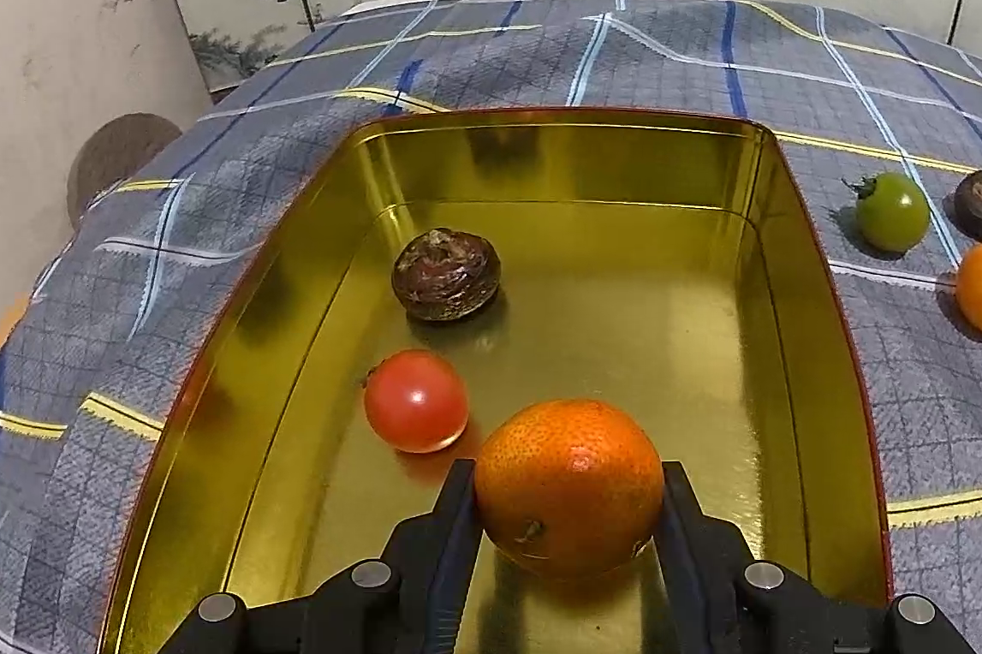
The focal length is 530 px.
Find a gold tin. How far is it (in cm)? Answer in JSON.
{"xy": [828, 309], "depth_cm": 13.1}
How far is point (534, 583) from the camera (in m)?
0.134
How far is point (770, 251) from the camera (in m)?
0.188
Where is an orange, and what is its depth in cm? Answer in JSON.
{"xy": [569, 486], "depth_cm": 9.6}
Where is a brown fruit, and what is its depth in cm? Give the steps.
Position in the image: (445, 276)
Endpoints: (398, 299), (495, 250)
Span in the image = sqrt((495 - 398)^2 + (299 - 250)^2) = 109 px
Actual span: about 3.9 cm
Distance = focal length * actual span / span in the image = 530 * 3.9 / 109 = 19.0 cm
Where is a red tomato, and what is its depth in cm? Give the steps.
Position in the image: (415, 401)
Endpoints: (416, 349), (416, 455)
Span in the image = 455 - 349 = 106 px
Actual span: about 3.1 cm
Distance = focal length * actual span / span in the image = 530 * 3.1 / 106 = 15.5 cm
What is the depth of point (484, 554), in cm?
14.0
